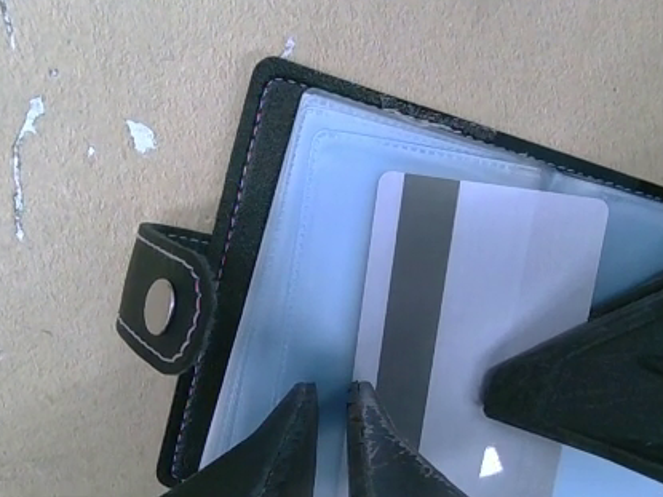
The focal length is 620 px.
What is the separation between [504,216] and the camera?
15.0cm

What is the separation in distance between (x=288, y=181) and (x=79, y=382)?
0.220ft

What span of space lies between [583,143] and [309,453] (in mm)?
104

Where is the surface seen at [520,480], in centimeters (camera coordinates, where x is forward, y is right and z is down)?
(15.9, 5.0, 6.2)

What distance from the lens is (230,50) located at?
0.140m

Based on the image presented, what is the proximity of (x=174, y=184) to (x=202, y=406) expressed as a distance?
0.052 metres

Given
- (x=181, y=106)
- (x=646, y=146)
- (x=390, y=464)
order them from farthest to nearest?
1. (x=646, y=146)
2. (x=181, y=106)
3. (x=390, y=464)

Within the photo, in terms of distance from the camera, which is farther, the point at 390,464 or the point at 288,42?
the point at 288,42

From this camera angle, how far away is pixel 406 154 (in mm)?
147

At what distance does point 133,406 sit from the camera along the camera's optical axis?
0.484 feet

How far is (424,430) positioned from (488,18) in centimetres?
10.1

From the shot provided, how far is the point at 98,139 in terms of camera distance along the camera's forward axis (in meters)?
0.138

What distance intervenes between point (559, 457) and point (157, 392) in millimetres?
106

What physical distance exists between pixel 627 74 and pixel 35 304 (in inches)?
6.03

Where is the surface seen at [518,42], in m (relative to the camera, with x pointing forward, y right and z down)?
(0.151, 0.045, -0.050)

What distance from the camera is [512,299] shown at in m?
0.150

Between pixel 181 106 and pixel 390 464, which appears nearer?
pixel 390 464

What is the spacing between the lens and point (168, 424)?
0.149 m

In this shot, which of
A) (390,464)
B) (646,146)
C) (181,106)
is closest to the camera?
(390,464)

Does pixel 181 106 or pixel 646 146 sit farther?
pixel 646 146

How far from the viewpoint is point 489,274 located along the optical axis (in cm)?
15.0

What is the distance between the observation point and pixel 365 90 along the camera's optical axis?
14.5 centimetres

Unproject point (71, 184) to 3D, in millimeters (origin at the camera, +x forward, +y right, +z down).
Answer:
(138, -56, -14)
